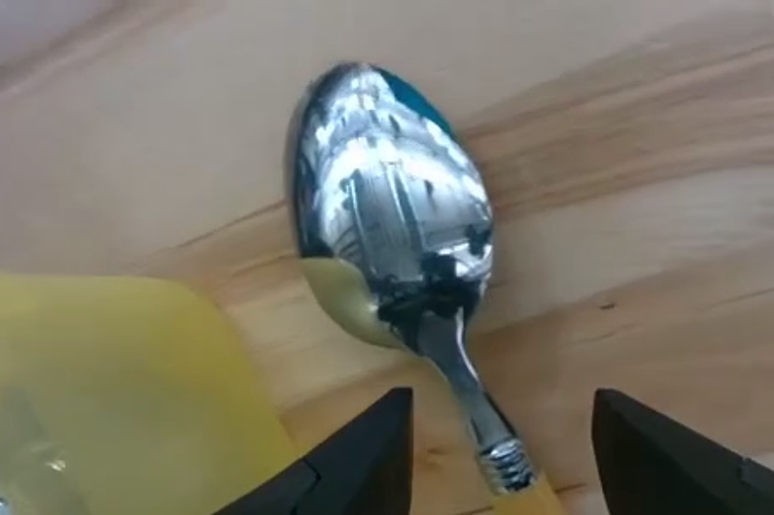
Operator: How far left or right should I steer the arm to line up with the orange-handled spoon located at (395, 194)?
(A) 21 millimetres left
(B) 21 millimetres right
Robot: A
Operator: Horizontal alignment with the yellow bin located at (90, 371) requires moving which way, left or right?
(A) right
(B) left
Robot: B
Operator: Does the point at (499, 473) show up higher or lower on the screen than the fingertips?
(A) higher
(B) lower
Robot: B
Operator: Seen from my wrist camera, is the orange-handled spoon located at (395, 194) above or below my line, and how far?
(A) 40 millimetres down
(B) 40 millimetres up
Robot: B
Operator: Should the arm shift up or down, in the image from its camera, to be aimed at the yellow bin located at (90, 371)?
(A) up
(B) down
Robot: A
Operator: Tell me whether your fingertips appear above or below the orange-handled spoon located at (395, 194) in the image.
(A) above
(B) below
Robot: B
